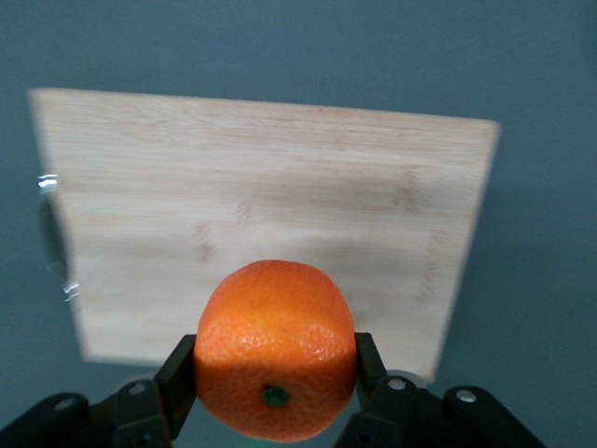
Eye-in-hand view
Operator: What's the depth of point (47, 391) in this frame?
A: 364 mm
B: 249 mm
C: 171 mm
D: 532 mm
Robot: A: 364 mm
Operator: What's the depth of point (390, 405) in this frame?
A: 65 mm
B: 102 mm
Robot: B: 102 mm
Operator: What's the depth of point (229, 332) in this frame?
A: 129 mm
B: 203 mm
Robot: A: 129 mm
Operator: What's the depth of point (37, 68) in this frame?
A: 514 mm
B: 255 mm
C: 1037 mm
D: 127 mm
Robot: B: 255 mm
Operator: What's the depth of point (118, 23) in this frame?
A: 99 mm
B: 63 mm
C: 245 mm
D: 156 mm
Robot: C: 245 mm
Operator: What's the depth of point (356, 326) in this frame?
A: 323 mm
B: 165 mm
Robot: A: 323 mm
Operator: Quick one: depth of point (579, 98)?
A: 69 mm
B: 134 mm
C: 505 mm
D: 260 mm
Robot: D: 260 mm
